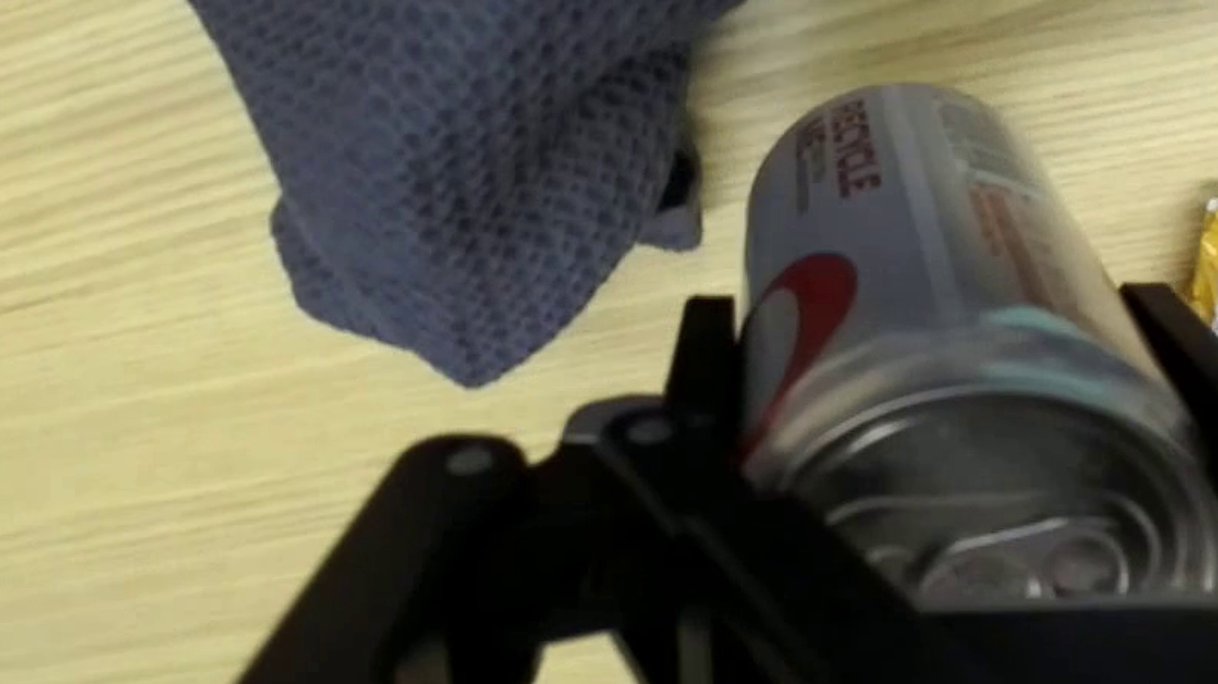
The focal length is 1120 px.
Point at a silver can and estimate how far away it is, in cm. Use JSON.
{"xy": [965, 414], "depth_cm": 11.7}
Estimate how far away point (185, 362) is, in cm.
32.6
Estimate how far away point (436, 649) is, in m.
0.097
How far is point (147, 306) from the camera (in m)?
0.317
